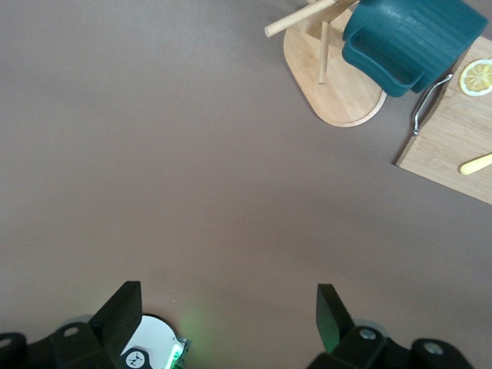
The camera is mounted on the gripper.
The cup at (411, 38) right of the gripper? Return a boolean.
True

Teleop check: in the wrist view, should I jog up or down to line up with the cup at (411, 38), and how far (centimeters)?
Up: 18.4cm

Would the hand remain short of the cup at (411, 38) following a 5cm forward move along its axis? Return a boolean.
True

